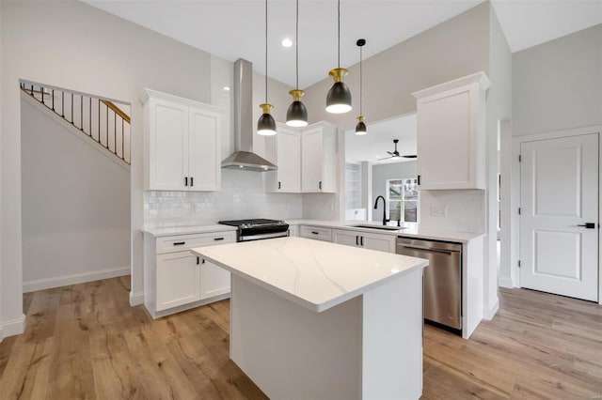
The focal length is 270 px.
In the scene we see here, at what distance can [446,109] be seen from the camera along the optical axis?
2742 millimetres

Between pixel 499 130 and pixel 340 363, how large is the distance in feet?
13.7

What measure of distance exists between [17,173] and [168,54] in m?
2.09

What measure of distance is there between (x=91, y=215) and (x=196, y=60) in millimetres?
2856

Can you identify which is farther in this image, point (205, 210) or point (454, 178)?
point (205, 210)

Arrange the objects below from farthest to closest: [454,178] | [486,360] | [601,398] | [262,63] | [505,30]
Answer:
[262,63], [505,30], [454,178], [486,360], [601,398]

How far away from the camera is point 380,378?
1.31 m

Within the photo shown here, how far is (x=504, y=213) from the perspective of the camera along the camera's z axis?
3.69 meters

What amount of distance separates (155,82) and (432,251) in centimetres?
373

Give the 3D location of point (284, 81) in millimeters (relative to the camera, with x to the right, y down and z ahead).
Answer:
(-283, -2044, 4574)

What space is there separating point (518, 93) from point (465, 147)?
1919mm

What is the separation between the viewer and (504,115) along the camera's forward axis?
347 centimetres

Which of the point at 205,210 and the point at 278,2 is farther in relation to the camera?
the point at 205,210

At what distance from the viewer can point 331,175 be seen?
4.27m

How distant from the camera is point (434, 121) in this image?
9.30 ft

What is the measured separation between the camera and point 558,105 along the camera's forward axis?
3361 mm

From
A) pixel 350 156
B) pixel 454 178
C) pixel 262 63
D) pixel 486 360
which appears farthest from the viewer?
pixel 350 156

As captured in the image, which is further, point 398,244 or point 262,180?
point 262,180

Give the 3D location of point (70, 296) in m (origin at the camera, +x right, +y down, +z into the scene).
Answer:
(-3.00, 1.25, 3.46)

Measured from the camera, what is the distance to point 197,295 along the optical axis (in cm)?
304

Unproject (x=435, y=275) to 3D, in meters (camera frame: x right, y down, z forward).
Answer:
(1.31, 0.73, 2.58)

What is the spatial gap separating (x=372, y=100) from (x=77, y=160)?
447cm

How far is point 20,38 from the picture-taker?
2490 millimetres
